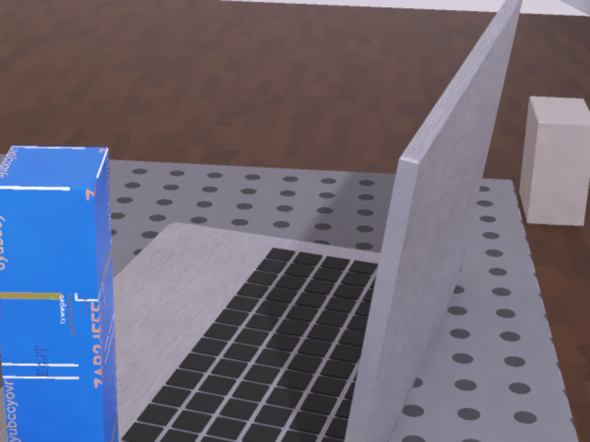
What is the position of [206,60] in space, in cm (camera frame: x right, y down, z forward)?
(-30.7, -55.4, 423.0)

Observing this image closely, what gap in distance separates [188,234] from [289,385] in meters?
0.211

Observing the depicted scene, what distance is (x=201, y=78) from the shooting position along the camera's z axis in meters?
4.029

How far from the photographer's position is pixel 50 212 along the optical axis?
0.465 m

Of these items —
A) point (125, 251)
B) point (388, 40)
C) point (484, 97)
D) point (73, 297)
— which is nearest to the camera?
point (73, 297)

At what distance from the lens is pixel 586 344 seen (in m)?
2.441

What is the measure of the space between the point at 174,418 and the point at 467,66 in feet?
0.763

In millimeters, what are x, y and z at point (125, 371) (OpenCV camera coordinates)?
(-93, 83, 675)

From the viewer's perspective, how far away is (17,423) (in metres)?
0.502

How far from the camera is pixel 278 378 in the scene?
0.673 meters

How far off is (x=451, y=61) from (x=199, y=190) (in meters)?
3.447

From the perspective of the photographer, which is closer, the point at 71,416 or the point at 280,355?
the point at 71,416

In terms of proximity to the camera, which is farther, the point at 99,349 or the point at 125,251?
the point at 125,251

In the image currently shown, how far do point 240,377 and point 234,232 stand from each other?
195 mm

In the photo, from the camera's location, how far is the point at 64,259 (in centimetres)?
47.3

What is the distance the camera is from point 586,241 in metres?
2.905

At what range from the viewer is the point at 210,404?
64.5 cm

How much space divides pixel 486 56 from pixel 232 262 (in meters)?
0.262

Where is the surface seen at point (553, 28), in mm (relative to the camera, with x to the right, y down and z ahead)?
(1005, -751, 4771)

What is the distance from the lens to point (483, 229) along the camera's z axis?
2.946ft

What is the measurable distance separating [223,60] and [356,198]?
3345 millimetres

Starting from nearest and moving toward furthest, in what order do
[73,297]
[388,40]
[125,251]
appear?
[73,297], [125,251], [388,40]
